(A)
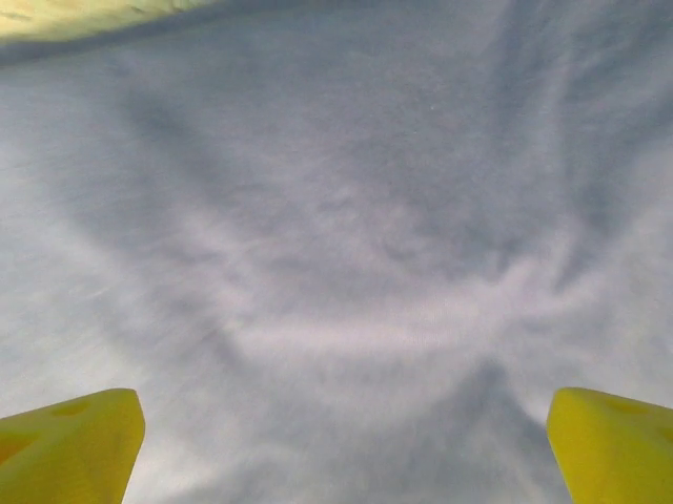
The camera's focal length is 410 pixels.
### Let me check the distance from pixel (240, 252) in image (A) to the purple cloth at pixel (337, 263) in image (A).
Approximately 1.4 inches.

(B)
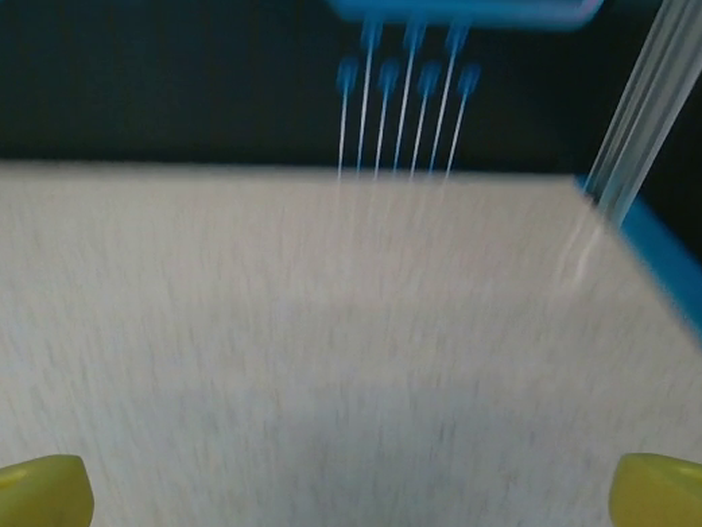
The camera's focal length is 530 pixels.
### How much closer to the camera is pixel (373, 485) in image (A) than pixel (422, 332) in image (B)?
7.5 inches.

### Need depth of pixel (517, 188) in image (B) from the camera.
Approximately 20.1 inches.

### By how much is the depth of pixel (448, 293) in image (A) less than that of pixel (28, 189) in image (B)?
11.5 inches.

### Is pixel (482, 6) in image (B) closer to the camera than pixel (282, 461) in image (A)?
No.

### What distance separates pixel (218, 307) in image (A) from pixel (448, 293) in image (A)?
Approximately 3.4 inches.

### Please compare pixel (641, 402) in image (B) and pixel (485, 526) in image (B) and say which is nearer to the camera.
Pixel (485, 526) in image (B).

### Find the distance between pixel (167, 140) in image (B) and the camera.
Approximately 19.2 inches.

